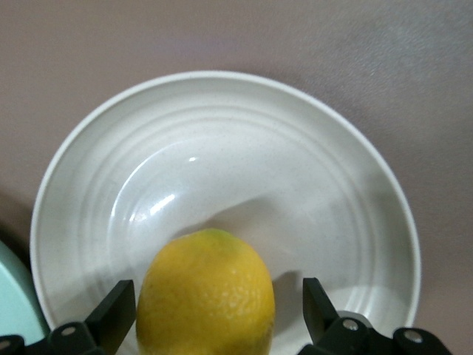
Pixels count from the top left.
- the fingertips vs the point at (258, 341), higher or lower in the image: higher
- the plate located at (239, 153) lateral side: right
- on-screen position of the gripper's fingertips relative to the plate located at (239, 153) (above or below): below
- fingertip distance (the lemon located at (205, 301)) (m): 0.052
